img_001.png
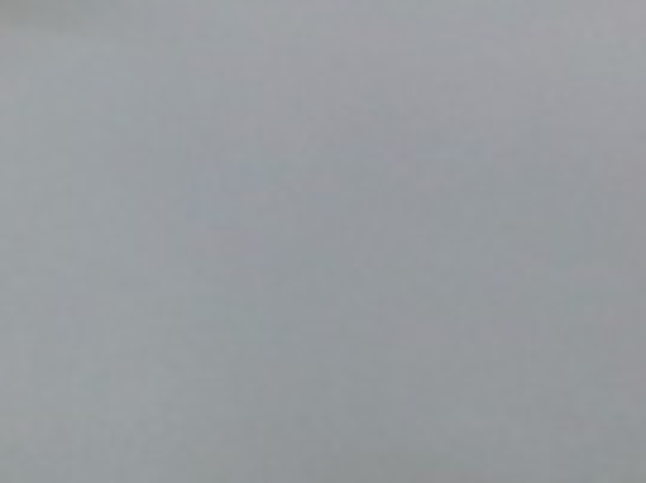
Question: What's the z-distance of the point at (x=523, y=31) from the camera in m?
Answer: 0.345 m

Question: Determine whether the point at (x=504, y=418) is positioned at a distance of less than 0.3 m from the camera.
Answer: yes

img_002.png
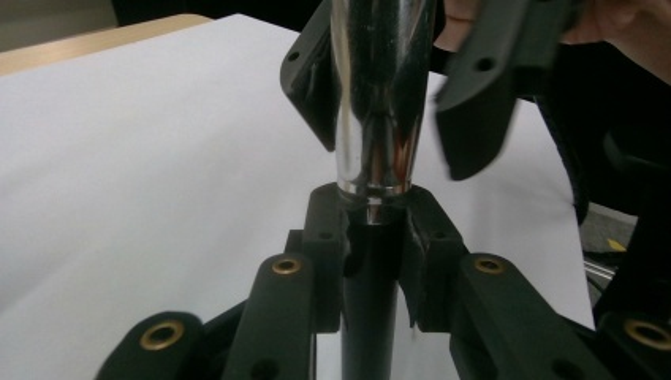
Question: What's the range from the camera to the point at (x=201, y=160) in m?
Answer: 0.260 m

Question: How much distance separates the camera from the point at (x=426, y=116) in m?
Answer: 0.372 m

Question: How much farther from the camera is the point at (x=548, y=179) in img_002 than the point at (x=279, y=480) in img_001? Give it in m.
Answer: 0.118 m

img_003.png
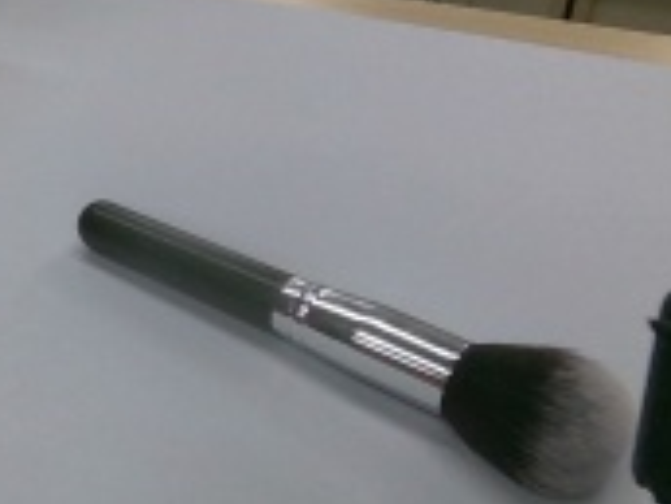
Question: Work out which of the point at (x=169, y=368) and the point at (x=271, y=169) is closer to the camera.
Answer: the point at (x=169, y=368)

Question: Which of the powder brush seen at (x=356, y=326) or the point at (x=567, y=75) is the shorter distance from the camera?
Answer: the powder brush seen at (x=356, y=326)

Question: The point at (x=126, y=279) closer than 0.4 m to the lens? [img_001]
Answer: yes

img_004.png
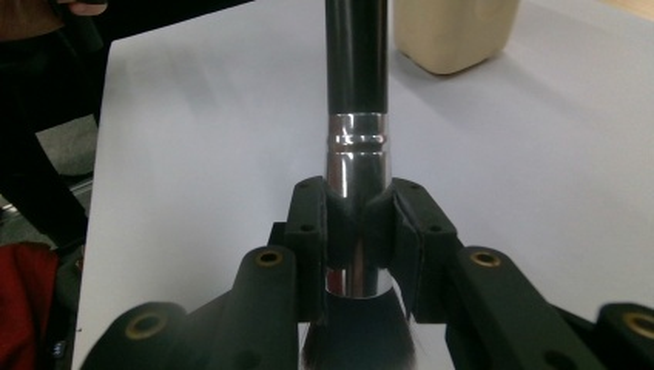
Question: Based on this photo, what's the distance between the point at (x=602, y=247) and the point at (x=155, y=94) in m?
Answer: 0.389 m

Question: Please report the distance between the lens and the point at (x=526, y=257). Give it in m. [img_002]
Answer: 0.235 m

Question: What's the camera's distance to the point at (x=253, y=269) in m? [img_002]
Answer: 0.194 m

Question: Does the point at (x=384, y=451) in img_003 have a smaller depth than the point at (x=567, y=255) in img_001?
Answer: yes

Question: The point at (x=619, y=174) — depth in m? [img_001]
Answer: 0.275 m

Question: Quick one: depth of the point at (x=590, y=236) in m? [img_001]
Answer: 0.255 m

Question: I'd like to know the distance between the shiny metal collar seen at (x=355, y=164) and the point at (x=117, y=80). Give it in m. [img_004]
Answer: 0.408 m

